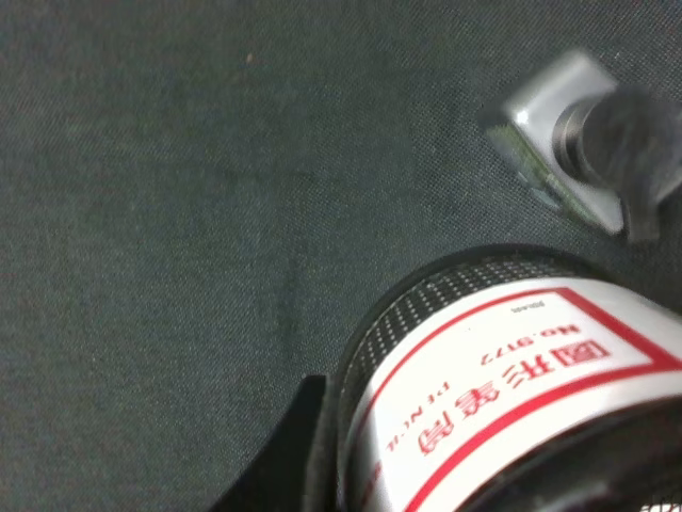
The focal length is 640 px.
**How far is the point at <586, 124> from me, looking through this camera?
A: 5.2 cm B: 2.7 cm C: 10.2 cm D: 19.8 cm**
D: 19.8 cm

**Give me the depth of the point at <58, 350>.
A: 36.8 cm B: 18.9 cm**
A: 36.8 cm

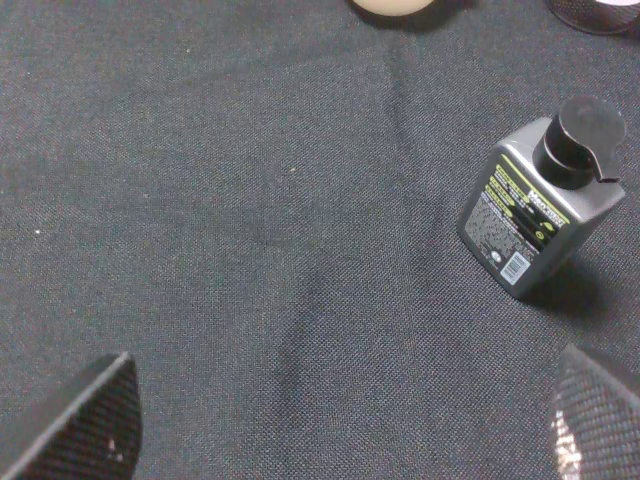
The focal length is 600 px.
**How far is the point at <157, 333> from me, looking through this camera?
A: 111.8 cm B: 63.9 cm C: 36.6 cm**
C: 36.6 cm

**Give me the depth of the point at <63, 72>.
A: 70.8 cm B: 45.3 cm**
B: 45.3 cm

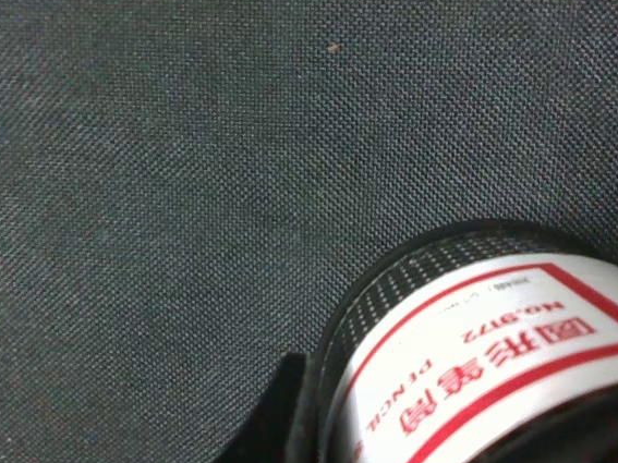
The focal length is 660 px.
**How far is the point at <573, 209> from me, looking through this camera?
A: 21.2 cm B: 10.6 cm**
A: 21.2 cm

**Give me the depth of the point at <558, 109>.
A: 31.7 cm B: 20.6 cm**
B: 20.6 cm

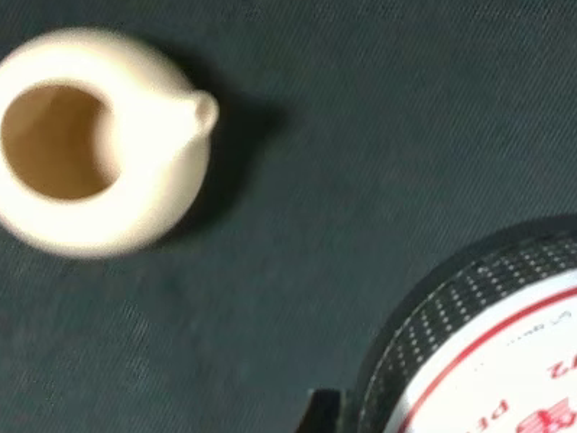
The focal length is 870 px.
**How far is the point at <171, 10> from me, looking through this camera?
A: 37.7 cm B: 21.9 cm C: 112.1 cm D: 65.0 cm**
A: 37.7 cm

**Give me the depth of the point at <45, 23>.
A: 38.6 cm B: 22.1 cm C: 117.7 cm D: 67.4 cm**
A: 38.6 cm

